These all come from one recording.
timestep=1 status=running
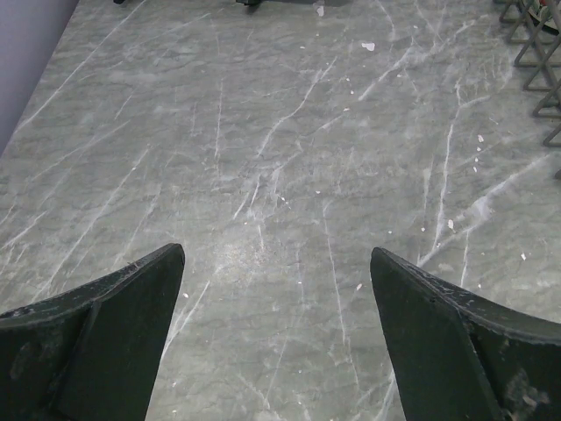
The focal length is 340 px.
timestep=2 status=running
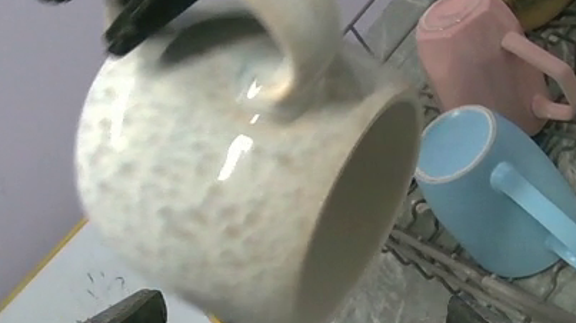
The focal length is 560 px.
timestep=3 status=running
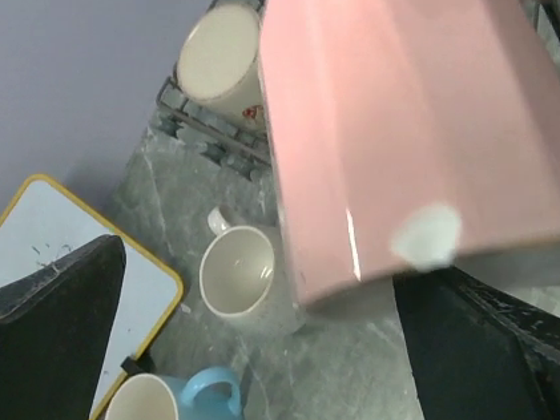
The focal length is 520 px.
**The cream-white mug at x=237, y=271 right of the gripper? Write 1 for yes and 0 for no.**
0

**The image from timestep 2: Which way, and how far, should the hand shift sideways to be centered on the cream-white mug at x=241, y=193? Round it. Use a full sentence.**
To be in line with the cream-white mug at x=241, y=193, the fingertips should slide 2 centimeters to the left.

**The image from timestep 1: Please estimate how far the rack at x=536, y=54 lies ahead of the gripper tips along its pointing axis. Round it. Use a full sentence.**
Along the tool axis, the rack at x=536, y=54 sits beyond the tool tip by 23 centimeters.

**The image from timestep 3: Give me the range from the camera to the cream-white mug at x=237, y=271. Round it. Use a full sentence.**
The range from the camera to the cream-white mug at x=237, y=271 is 48 centimeters.

